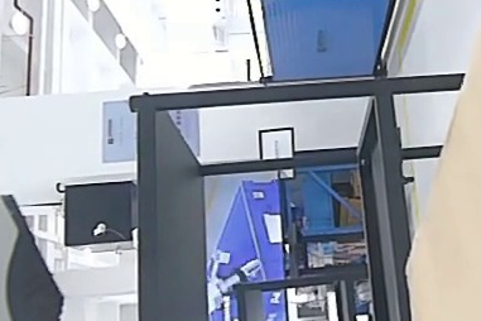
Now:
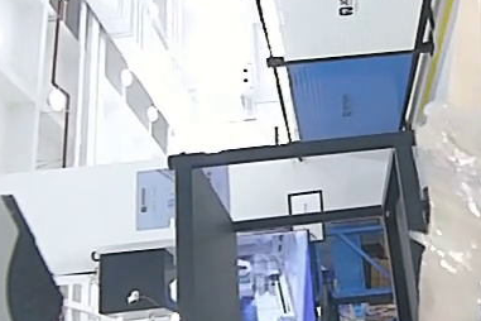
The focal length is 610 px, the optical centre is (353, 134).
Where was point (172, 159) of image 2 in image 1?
[136, 100]
